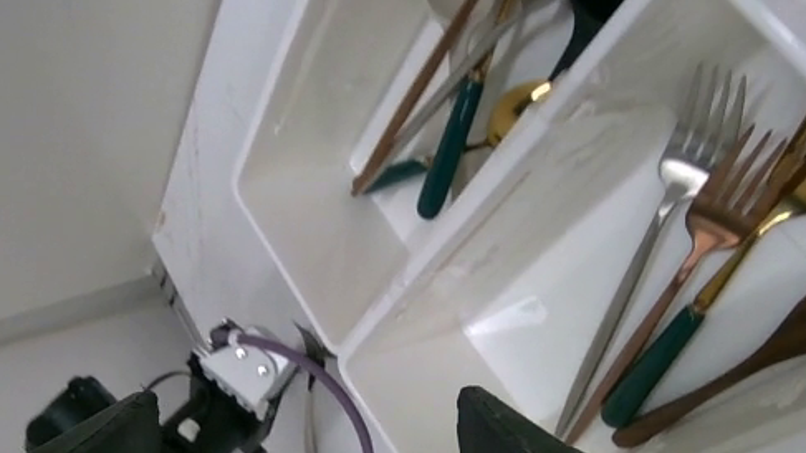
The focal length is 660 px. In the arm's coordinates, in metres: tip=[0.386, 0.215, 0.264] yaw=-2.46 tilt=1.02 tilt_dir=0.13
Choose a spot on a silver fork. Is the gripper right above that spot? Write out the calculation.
Silver fork: at (712, 114)
Where the gripper would land: (753, 236)
Error right in the image ≈ -0.025 m
Error up in the image ≈ 0.046 m
Image right, in the arm's axes = (cos(yaw), sin(yaw)) = (cos(-2.46), sin(-2.46)) = (-0.777, -0.630)
Image up, in the arm's axes = (-sin(yaw), cos(yaw)) = (0.630, -0.777)
Move = error right × image right + error up × image up = -0.025 × (-0.777, -0.630) + 0.046 × (0.630, -0.777) = (0.048, -0.020) m
New position = tip + move = (0.386, 0.215) + (0.048, -0.020) = (0.434, 0.195) m
Distance to move = √(0.048² + (-0.020)²) = 0.052 m
Lined up (within 0.02 m)? 0.052 ≥ 0.02, so no
